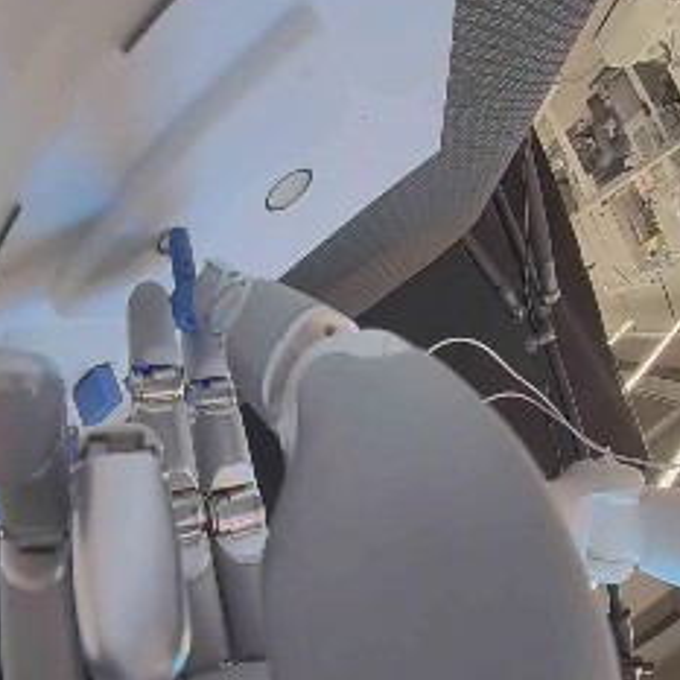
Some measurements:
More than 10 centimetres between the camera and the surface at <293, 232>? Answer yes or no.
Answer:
yes
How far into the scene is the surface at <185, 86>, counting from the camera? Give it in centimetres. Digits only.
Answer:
8.5
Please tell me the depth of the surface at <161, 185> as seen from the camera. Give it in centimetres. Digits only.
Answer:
10.5
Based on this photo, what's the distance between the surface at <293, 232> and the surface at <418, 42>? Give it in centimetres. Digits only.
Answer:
10.1
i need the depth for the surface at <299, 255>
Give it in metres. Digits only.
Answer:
0.248
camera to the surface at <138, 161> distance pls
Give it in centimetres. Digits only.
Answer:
9.2
